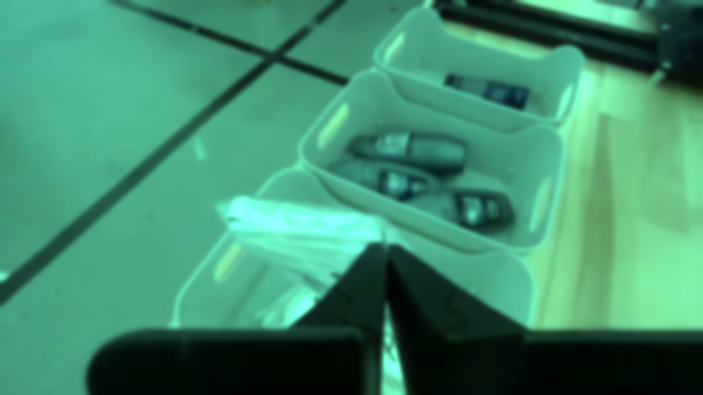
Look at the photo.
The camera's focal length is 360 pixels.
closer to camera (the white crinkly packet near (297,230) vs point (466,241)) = the white crinkly packet near (297,230)
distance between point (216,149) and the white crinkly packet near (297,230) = 1.51 metres
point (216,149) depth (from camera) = 1.51 metres
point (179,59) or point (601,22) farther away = point (179,59)
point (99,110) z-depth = 1.62 metres
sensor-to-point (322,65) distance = 1.88 metres
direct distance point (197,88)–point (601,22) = 1.69 metres
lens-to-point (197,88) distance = 1.74 metres
